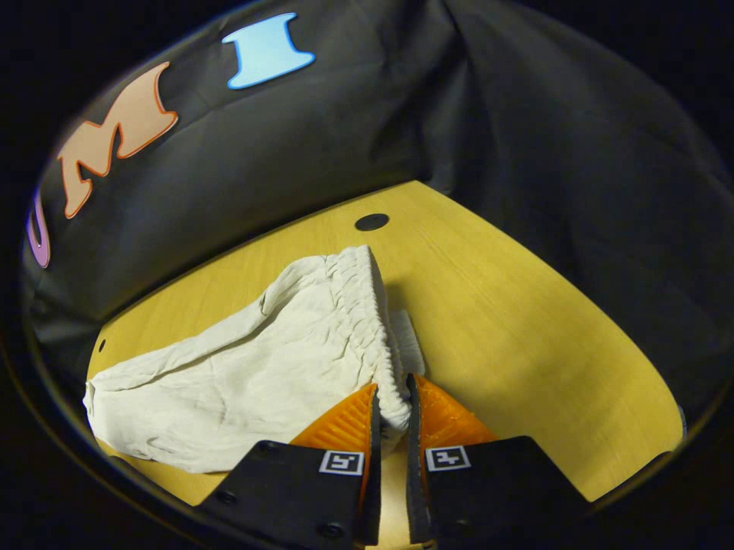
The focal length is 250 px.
Estimate depth: the point at (582, 321). I need it in centimeters.
=> 15.9 centimeters
Is the point at (544, 402) at less than 7.1 centimeters from the camera? True or false?
=> False
The point at (388, 98): less than 80 centimeters from camera? True or false?
=> True
How far is the point at (420, 182) from where the picture was taken in centimeters?
=> 51.7 centimeters
